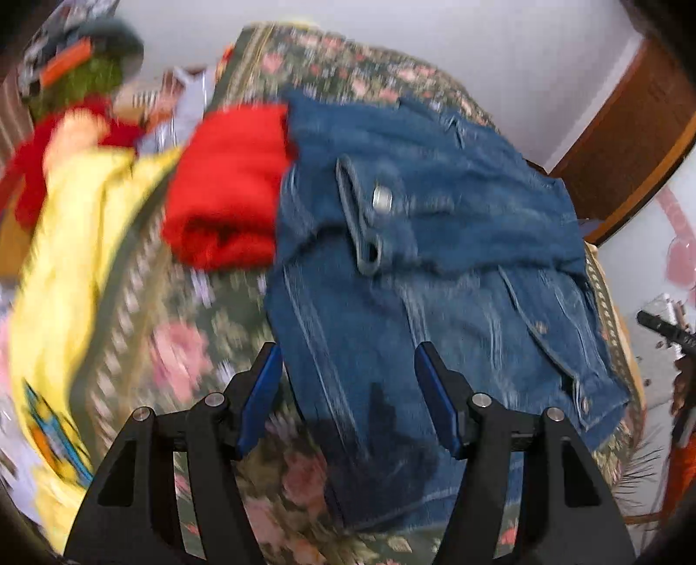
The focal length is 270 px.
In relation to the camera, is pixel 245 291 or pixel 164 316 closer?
pixel 164 316

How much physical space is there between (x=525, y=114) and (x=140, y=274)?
2.003 meters

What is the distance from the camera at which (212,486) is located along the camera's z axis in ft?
0.134

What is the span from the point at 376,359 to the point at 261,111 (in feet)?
0.953

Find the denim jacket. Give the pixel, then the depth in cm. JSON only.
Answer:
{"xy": [435, 243], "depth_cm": 20.9}

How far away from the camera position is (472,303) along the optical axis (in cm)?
19.2

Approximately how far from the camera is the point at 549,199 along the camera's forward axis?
0.328 meters

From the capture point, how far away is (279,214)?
7.14 inches

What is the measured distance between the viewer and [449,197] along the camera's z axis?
0.226 meters

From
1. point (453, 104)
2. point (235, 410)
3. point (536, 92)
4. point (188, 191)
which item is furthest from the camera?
point (536, 92)

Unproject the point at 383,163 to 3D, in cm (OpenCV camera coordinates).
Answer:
(3.1, -10.0, 21.2)

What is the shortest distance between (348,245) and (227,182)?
0.339 feet

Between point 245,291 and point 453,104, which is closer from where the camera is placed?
point 245,291

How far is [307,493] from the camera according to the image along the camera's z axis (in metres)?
0.122

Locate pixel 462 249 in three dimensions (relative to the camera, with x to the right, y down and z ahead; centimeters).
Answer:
(10.0, -2.7, 21.9)

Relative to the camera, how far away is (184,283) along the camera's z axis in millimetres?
171

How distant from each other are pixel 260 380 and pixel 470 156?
0.334 m

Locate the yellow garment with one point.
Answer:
[65,270]

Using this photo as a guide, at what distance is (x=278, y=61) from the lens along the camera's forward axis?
0.358 meters
